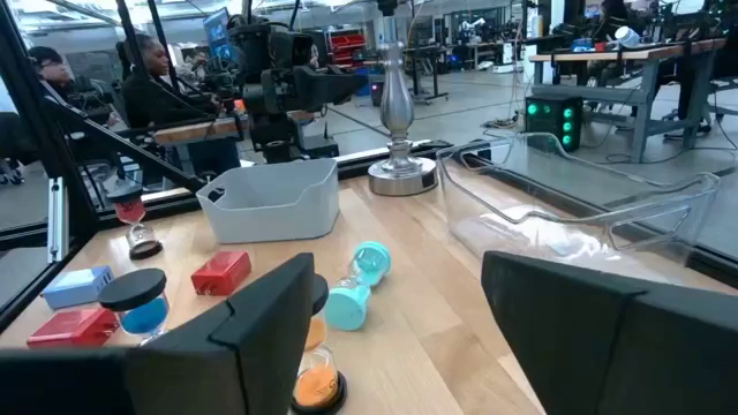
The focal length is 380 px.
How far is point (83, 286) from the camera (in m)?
0.447
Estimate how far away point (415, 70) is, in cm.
546.2
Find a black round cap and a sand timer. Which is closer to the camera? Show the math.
Black round cap: pixel (134, 288), depth ≈ 27.9 cm
Sand timer: pixel (123, 196), depth ≈ 52.3 cm
Comparison: 27.9 < 52.3
Closer to the camera: black round cap
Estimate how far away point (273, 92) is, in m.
0.487
